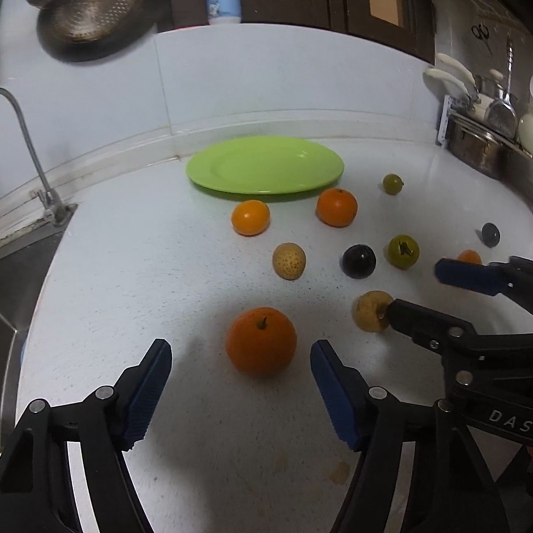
Estimate the orange seen at (260, 341)'s real width, not how big it looks in the image. (in mm)
Answer:
38 mm
Determine the physical width of the small tan fruit seen at (288, 260). (in mm)
Answer:
25 mm
Give me the range from the camera to the green plate. (in mm)
Answer:
340 mm
